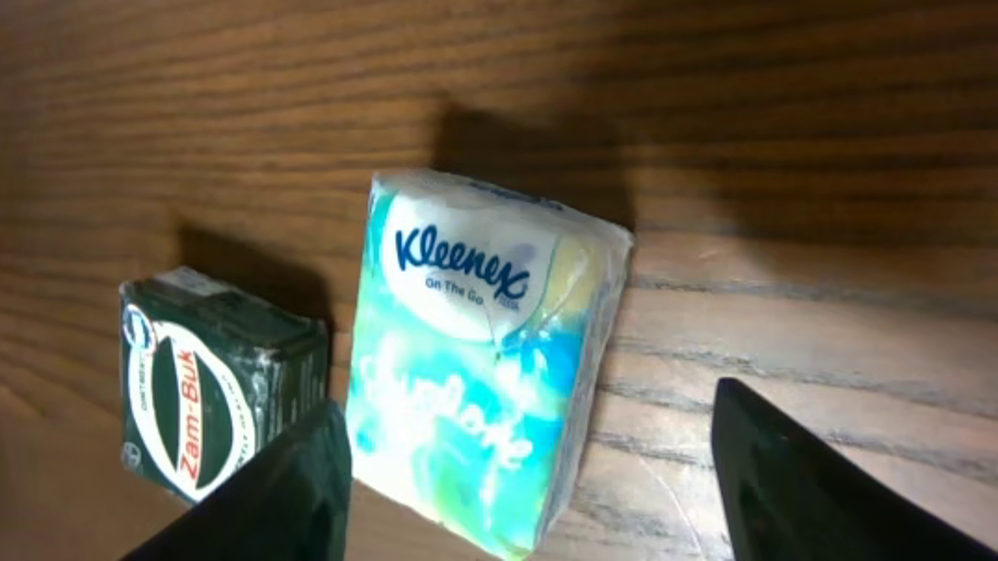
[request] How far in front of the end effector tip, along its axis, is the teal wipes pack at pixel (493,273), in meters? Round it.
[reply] In the gripper's forward direction, the gap from the tips to the teal wipes pack at pixel (493,273) measures 0.03 meters.
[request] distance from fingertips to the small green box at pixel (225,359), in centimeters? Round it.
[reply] From the end effector fingertips to the small green box at pixel (225,359) it is 10 centimeters.
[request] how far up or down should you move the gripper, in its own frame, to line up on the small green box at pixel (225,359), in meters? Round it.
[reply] The up/down offset of the small green box at pixel (225,359) from the tool axis, in the gripper's own frame, is 0.03 meters down.
